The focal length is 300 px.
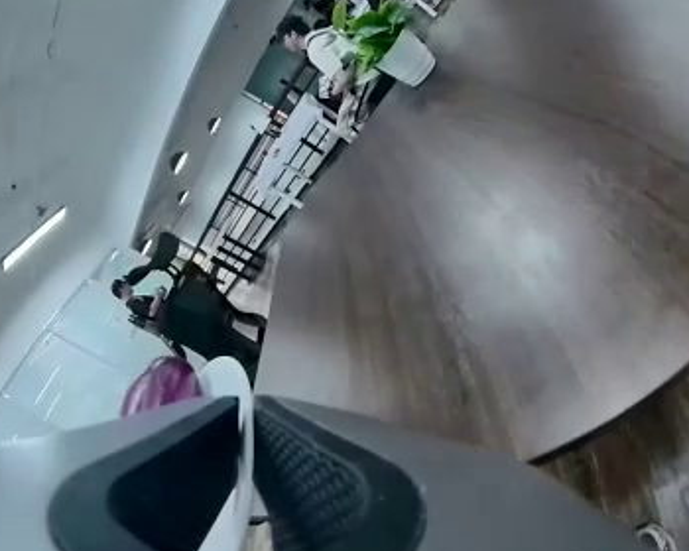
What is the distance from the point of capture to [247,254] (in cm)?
423.7

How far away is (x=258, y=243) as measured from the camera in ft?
14.113

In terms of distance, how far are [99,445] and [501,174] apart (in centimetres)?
36.4

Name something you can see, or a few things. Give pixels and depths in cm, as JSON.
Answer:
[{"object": "eggplant", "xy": [156, 388], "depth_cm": 12.0}]

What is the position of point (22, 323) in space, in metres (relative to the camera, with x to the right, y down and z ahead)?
(-4.307, 0.784, 2.539)

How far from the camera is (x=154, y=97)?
2.998 m

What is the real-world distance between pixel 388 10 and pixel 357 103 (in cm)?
165.6

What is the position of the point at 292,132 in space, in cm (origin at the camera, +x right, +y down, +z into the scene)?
(-46.5, -142.5, 276.0)

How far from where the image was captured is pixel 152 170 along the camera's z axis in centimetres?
368.7

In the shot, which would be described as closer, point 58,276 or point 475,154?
point 475,154

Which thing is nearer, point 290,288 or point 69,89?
point 290,288

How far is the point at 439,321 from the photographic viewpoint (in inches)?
11.25

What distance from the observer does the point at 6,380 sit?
210.9 centimetres

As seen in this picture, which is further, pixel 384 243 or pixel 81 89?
pixel 81 89

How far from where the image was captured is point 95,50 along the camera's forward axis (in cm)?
206.0

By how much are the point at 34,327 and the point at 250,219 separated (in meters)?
3.603

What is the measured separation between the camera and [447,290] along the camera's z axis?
297 mm

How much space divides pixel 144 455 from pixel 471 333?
9.76 inches
